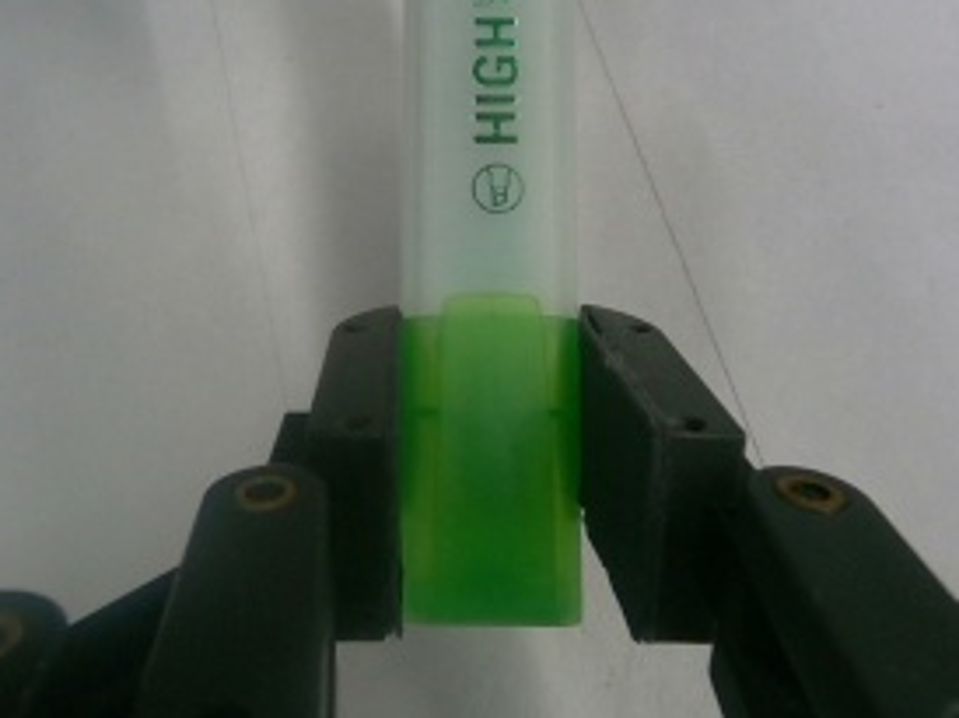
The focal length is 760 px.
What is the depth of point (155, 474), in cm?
15.2
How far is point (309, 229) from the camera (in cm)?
17.2
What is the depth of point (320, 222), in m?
0.172
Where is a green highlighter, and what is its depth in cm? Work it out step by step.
Location: (488, 201)
Opposite edges: (404, 266), (572, 266)
Span in the image = 572 - 404 = 168 px
True span ≈ 2.0 cm
Depth = focal length × true span / span in the image = 760 × 2.0 / 168 = 9.0 cm
